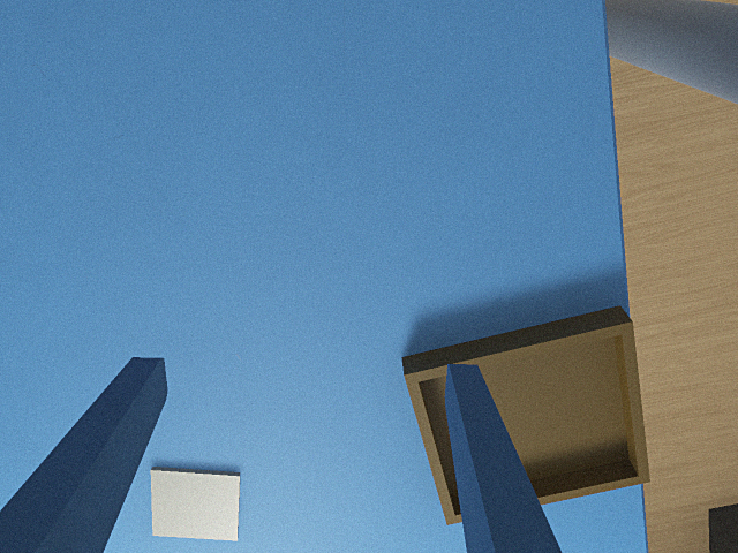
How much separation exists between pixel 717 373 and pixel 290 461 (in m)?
1.385

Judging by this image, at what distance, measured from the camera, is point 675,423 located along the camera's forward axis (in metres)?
1.542

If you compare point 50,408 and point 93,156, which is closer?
point 93,156

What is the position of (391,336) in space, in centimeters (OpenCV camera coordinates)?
(1.1, 3.0, 33.7)

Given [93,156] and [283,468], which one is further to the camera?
[283,468]

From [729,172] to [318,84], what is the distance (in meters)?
1.237

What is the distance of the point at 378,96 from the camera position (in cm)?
28.7

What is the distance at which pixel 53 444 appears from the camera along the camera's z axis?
0.360 m

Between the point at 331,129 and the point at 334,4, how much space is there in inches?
1.99

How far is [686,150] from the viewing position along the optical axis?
1271 millimetres

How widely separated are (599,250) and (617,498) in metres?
0.157

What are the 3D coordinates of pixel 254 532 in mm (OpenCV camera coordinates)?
(-66, 148, 390)

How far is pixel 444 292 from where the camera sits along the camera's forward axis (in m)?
0.327

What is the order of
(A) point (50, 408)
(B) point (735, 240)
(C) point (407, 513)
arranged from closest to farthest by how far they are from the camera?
(A) point (50, 408), (C) point (407, 513), (B) point (735, 240)

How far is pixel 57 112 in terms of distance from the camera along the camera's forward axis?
286mm

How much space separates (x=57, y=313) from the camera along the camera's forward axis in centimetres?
32.7

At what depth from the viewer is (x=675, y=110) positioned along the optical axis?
48.75 inches
